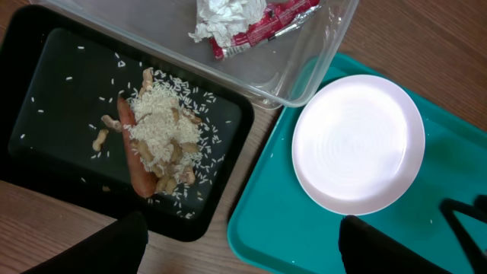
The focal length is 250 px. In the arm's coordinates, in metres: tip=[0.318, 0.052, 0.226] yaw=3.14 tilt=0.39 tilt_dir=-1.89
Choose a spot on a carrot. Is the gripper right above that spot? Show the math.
Carrot: pixel (137, 171)
Going straight down, the gripper lands at: (220, 148)
Error right in the image ≈ -0.099 m
Error up in the image ≈ -0.025 m
Image right, in the arm's axes = (cos(yaw), sin(yaw)) = (cos(3.14), sin(3.14)) = (-1.000, 0.002)
Image up, in the arm's axes = (-sin(yaw), cos(yaw)) = (-0.002, -1.000)
Move = error right · image right + error up · image up = -0.099 · (-1.000, 0.002) + (-0.025) · (-0.002, -1.000) = (0.099, 0.025) m
Target = tip + move = (0.318, 0.052) + (0.099, 0.025) = (0.417, 0.077) m
Distance to move = √(0.099² + 0.025²) = 0.102 m
Lined up (within 0.02 m)? 0.102 ≥ 0.02, so no
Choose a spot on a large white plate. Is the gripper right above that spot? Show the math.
Large white plate: pixel (358, 144)
Going straight down, the gripper lands at: (220, 148)
Error right in the image ≈ 0.189 m
Error up in the image ≈ 0.003 m
Image right, in the arm's axes = (cos(yaw), sin(yaw)) = (cos(3.14), sin(3.14)) = (-1.000, 0.002)
Image up, in the arm's axes = (-sin(yaw), cos(yaw)) = (-0.002, -1.000)
Move = error right · image right + error up · image up = 0.189 · (-1.000, 0.002) + 0.003 · (-0.002, -1.000) = (-0.189, -0.003) m
Target = tip + move = (0.318, 0.052) + (-0.189, -0.003) = (0.129, 0.049) m
Distance to move = √((-0.189)² + (-0.003)²) = 0.189 m
Lined up (within 0.02 m)? 0.189 ≥ 0.02, so no
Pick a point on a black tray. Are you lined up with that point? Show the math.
Black tray: pixel (46, 114)
Going straight down, the gripper lands at: (220, 148)
Error right in the image ≈ -0.210 m
Error up in the image ≈ 0.041 m
Image right, in the arm's axes = (cos(yaw), sin(yaw)) = (cos(3.14), sin(3.14)) = (-1.000, 0.002)
Image up, in the arm's axes = (-sin(yaw), cos(yaw)) = (-0.002, -1.000)
Move = error right · image right + error up · image up = -0.210 · (-1.000, 0.002) + 0.041 · (-0.002, -1.000) = (0.210, -0.041) m
Target = tip + move = (0.318, 0.052) + (0.210, -0.041) = (0.528, 0.011) m
Distance to move = √(0.210² + (-0.041)²) = 0.214 m
Lined up (within 0.02 m)? 0.214 ≥ 0.02, so no
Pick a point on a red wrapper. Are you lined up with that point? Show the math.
Red wrapper: pixel (259, 30)
Going straight down, the gripper lands at: (220, 148)
Error right in the image ≈ 0.043 m
Error up in the image ≈ 0.141 m
Image right, in the arm's axes = (cos(yaw), sin(yaw)) = (cos(3.14), sin(3.14)) = (-1.000, 0.002)
Image up, in the arm's axes = (-sin(yaw), cos(yaw)) = (-0.002, -1.000)
Move = error right · image right + error up · image up = 0.043 · (-1.000, 0.002) + 0.141 · (-0.002, -1.000) = (-0.043, -0.141) m
Target = tip + move = (0.318, 0.052) + (-0.043, -0.141) = (0.275, -0.089) m
Distance to move = √((-0.043)² + (-0.141)²) = 0.147 m
Lined up (within 0.02 m)? 0.147 ≥ 0.02, so no
